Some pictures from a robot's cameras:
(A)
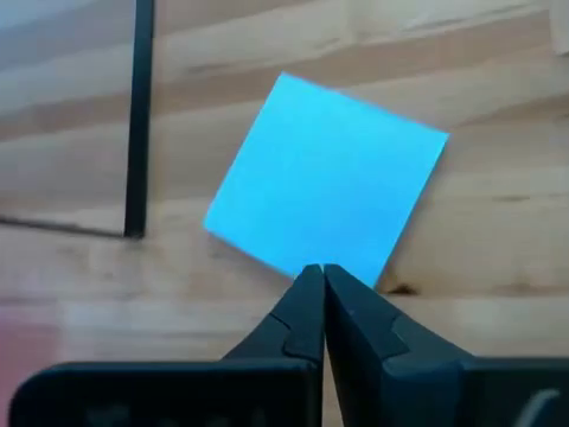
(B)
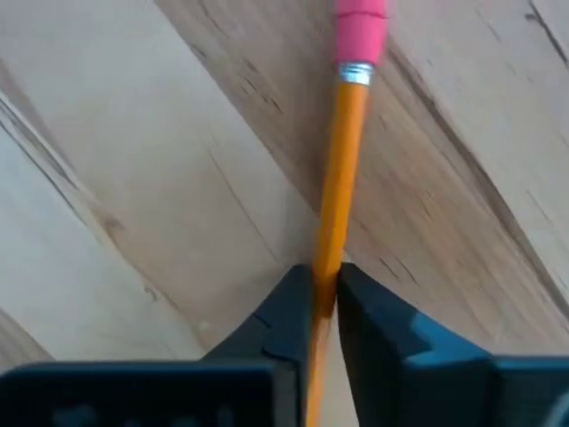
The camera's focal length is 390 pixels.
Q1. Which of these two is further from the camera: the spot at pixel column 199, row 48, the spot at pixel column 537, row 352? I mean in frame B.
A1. the spot at pixel column 537, row 352

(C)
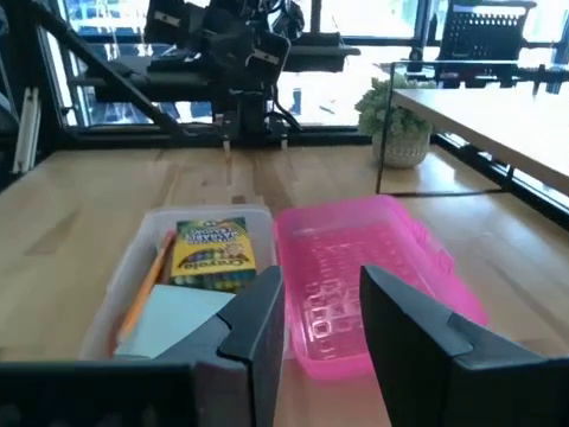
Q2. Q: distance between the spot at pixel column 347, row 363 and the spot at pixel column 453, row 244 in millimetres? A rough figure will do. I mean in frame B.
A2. about 43mm

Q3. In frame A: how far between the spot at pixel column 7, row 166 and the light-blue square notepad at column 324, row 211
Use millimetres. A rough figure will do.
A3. about 183mm

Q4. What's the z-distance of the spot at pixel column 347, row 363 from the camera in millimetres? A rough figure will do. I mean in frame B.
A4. about 92mm

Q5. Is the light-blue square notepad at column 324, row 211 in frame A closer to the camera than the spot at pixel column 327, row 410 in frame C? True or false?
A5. true

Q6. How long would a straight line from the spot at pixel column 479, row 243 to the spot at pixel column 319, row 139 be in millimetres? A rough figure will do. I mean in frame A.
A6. about 76mm

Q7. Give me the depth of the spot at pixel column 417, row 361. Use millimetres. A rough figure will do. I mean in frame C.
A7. about 70mm

